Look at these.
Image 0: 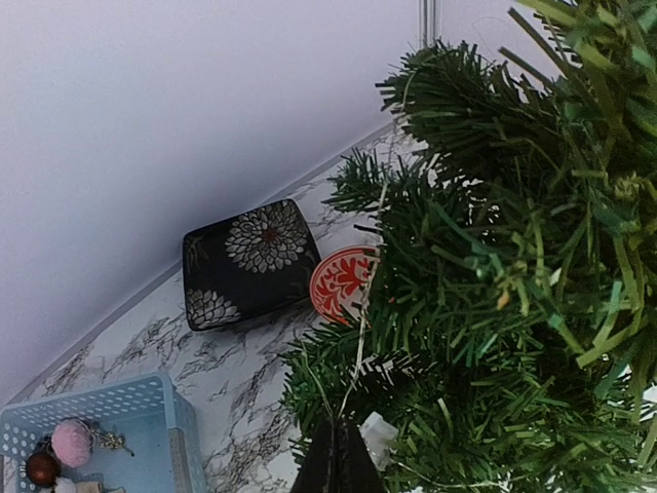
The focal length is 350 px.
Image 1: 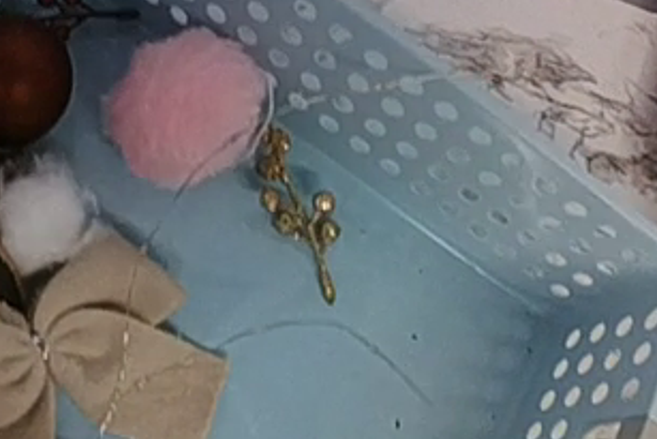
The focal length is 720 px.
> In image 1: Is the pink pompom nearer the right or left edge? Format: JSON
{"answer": "left"}
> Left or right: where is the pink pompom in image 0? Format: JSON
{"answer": "left"}
